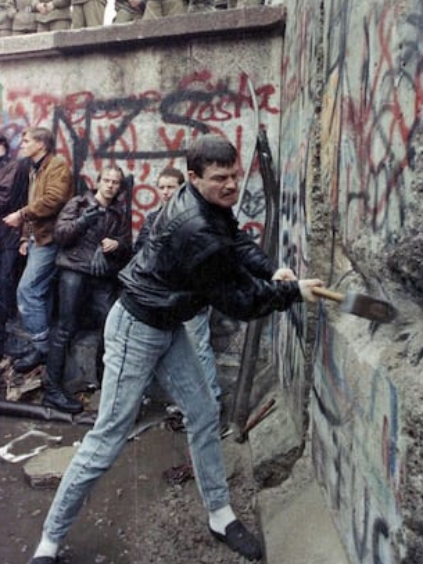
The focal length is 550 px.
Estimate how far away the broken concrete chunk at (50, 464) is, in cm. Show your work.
Edges: (25, 479), (78, 443)
Actual span ≈ 40.6 cm
Span in pixels = √((78 - 25)² + (479 - 443)²) = 64 px
Depth = focal length × actual span / span in pixels = 550 × 40.6 / 64 = 348.9 cm
